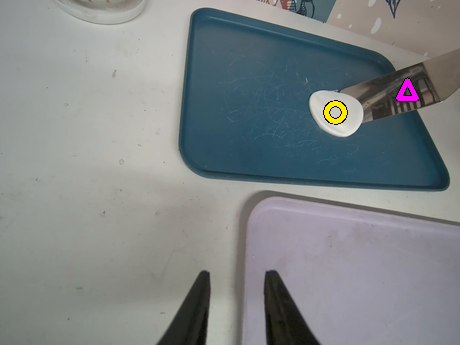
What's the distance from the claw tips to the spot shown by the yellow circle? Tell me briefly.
Around 25.6 centimetres, I'd say.
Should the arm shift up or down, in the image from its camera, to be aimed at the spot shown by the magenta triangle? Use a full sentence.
Go up to aim at the spot shown by the magenta triangle.
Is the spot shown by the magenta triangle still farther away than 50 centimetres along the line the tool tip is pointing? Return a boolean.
False
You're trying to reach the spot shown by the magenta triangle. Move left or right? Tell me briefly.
Right, that's it.
